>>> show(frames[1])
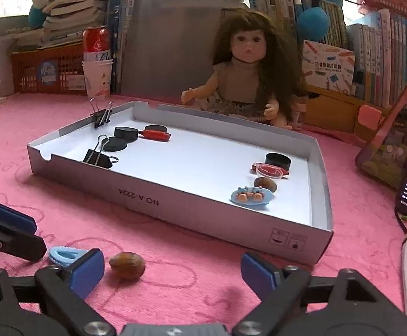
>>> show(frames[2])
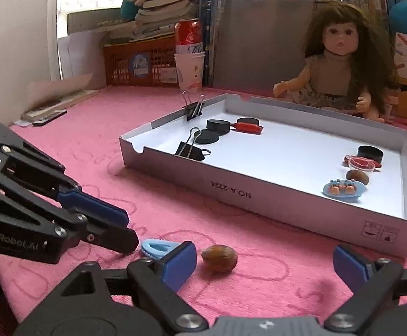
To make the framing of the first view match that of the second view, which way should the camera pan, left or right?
left
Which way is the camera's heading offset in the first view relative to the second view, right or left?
right
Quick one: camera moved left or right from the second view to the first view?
right
